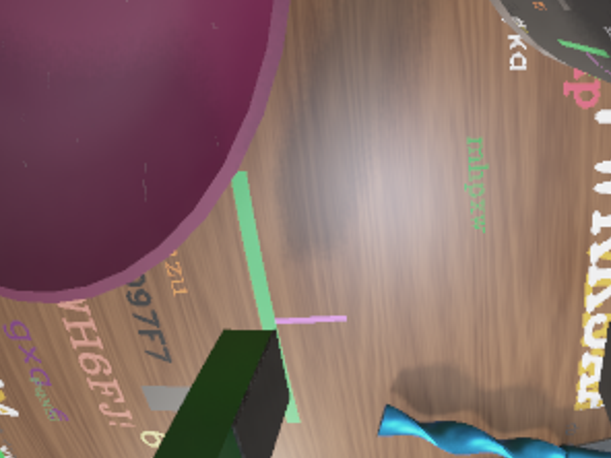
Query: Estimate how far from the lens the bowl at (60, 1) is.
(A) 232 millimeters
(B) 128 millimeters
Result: B
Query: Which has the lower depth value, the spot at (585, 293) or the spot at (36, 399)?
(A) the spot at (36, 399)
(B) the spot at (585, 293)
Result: B
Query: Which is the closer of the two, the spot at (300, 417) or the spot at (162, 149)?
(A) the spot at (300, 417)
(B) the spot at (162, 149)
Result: B
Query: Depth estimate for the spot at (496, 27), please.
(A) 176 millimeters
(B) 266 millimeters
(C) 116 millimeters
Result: C
